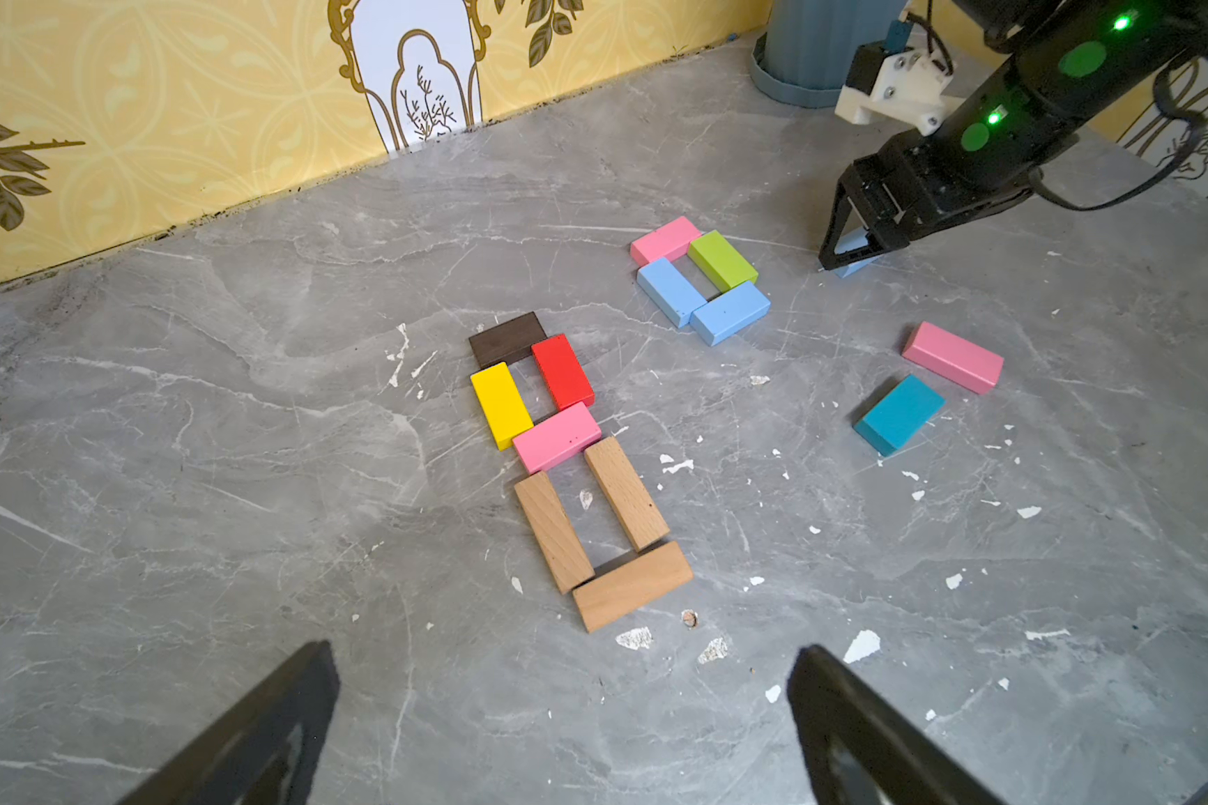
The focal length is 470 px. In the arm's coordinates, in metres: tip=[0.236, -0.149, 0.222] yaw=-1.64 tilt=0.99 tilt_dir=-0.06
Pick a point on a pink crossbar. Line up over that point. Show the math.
Pink crossbar: pixel (663, 242)
Spot straight below the gripper: (564, 684)
Gap right in the picture ≈ 0.096 m
Gap up in the picture ≈ 0.325 m
Picture right, in the arm's axes = (cos(yaw), sin(yaw)) = (cos(-1.64), sin(-1.64)) = (-0.069, -0.998)
Picture up, in the arm's axes = (-sin(yaw), cos(yaw)) = (0.998, -0.069)
Move = gap right × picture right + gap up × picture up = 0.096 × (-0.069, -0.998) + 0.325 × (0.998, -0.069) = (0.318, -0.118) m
Target = tip + move = (0.236, -0.149) + (0.318, -0.118) = (0.554, -0.267) m
Distance to move = √(0.318² + (-0.118)²) = 0.339 m
Lined up before moving (within 0.02 m)? 0.339 ≥ 0.02, so no
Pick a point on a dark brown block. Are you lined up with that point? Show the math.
Dark brown block: pixel (505, 343)
Spot straight below the gripper: (564, 684)
Gap right in the picture ≈ -0.044 m
Gap up in the picture ≈ 0.227 m
Picture right, in the arm's axes = (cos(yaw), sin(yaw)) = (cos(-1.64), sin(-1.64)) = (-0.069, -0.998)
Picture up, in the arm's axes = (-sin(yaw), cos(yaw)) = (0.998, -0.069)
Move = gap right × picture right + gap up × picture up = -0.044 × (-0.069, -0.998) + 0.227 × (0.998, -0.069) = (0.230, 0.028) m
Target = tip + move = (0.236, -0.149) + (0.230, 0.028) = (0.466, -0.121) m
Distance to move = √(0.230² + 0.028²) = 0.232 m
Lined up (within 0.02 m)? 0.232 ≥ 0.02, so no
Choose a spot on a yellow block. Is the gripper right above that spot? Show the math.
Yellow block: pixel (496, 390)
Spot straight below the gripper: (564, 684)
Gap right in the picture ≈ -0.049 m
Gap up in the picture ≈ 0.185 m
Picture right, in the arm's axes = (cos(yaw), sin(yaw)) = (cos(-1.64), sin(-1.64)) = (-0.069, -0.998)
Picture up, in the arm's axes = (-sin(yaw), cos(yaw)) = (0.998, -0.069)
Move = gap right × picture right + gap up × picture up = -0.049 × (-0.069, -0.998) + 0.185 × (0.998, -0.069) = (0.188, 0.036) m
Target = tip + move = (0.236, -0.149) + (0.188, 0.036) = (0.424, -0.113) m
Distance to move = √(0.188² + 0.036²) = 0.191 m
Lined up (within 0.02 m)? 0.191 ≥ 0.02, so no
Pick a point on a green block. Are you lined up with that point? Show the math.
Green block: pixel (724, 265)
Spot straight below the gripper: (564, 684)
Gap right in the picture ≈ 0.143 m
Gap up in the picture ≈ 0.295 m
Picture right, in the arm's axes = (cos(yaw), sin(yaw)) = (cos(-1.64), sin(-1.64)) = (-0.069, -0.998)
Picture up, in the arm's axes = (-sin(yaw), cos(yaw)) = (0.998, -0.069)
Move = gap right × picture right + gap up × picture up = 0.143 × (-0.069, -0.998) + 0.295 × (0.998, -0.069) = (0.285, -0.163) m
Target = tip + move = (0.236, -0.149) + (0.285, -0.163) = (0.521, -0.312) m
Distance to move = √(0.285² + (-0.163)²) = 0.328 m
Lined up (within 0.02 m)? 0.328 ≥ 0.02, so no
